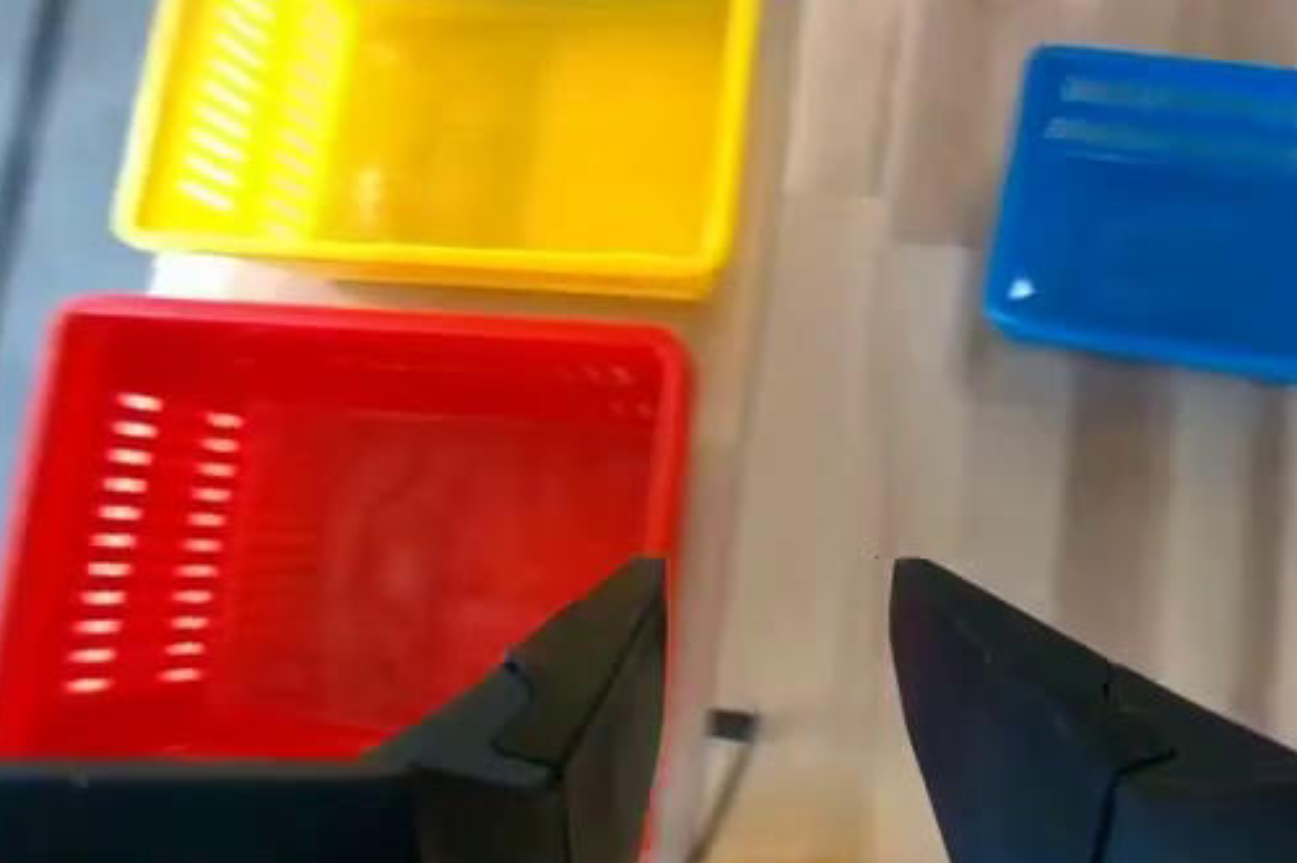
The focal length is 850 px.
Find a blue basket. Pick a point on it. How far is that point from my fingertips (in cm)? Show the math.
Where the fingertips would meet: at (796, 599), depth ≈ 11.0 cm
Blue basket: at (1228, 232), depth ≈ 36.2 cm
Forward = object depth - fingertip depth = 36.2 - 11.0 = 25.2 cm
Right of the fingertips ≈ 21.1 cm
Down from the fingertips ≈ -11.5 cm
Distance = √(forward² + right² + down²) = √(25.2² + 21.1² + (-11.5)²) = 34.8 cm
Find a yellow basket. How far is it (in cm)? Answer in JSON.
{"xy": [461, 131], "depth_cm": 40.3}
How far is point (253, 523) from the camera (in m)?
0.25
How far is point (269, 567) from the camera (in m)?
0.24
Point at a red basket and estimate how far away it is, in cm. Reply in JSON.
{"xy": [339, 487], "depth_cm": 24.9}
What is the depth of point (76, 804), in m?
0.03
